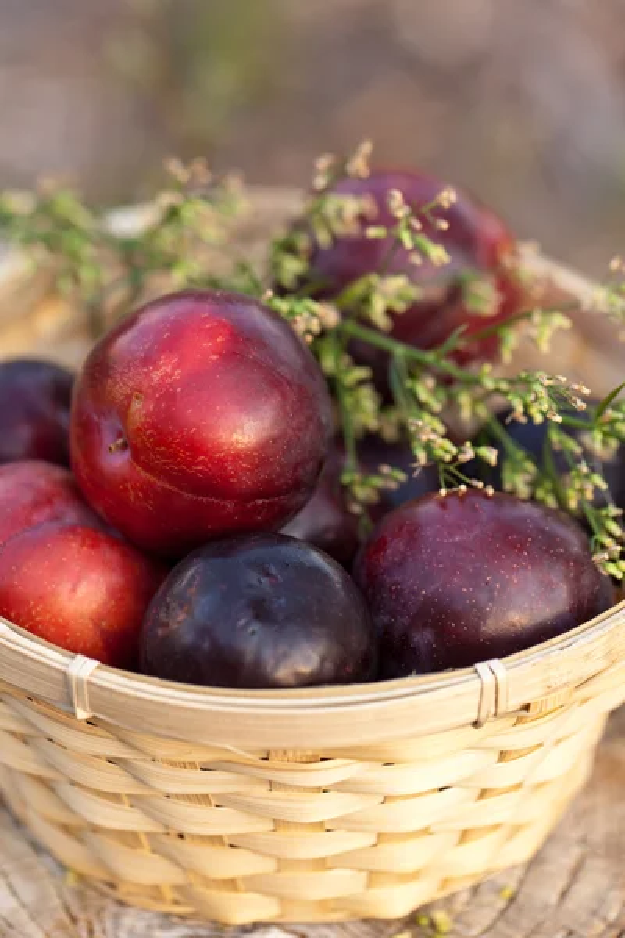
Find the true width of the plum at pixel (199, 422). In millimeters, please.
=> 52 mm
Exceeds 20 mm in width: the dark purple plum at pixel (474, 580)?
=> Yes
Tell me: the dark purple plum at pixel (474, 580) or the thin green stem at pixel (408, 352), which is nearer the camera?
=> The dark purple plum
